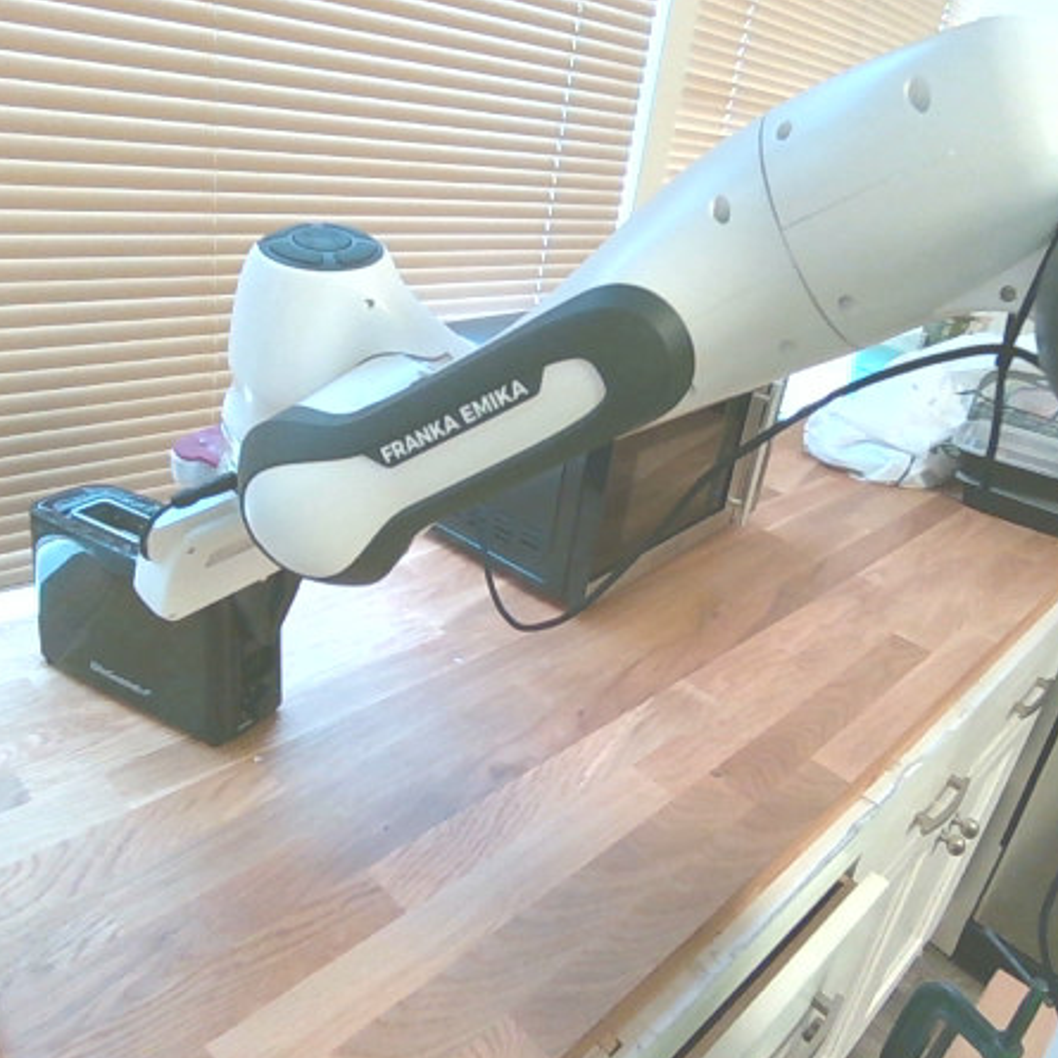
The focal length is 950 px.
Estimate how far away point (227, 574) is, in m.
0.630
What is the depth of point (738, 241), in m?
0.379
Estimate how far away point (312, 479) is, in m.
0.454
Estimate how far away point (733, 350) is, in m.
0.396
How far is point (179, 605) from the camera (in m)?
0.611
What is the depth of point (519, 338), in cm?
40.0
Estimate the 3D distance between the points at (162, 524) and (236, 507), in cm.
4.9
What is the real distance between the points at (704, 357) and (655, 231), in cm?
5.6
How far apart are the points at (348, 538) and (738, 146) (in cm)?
25.1
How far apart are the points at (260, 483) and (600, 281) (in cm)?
19.7
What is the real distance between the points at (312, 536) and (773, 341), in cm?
23.6
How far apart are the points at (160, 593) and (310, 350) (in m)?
0.193
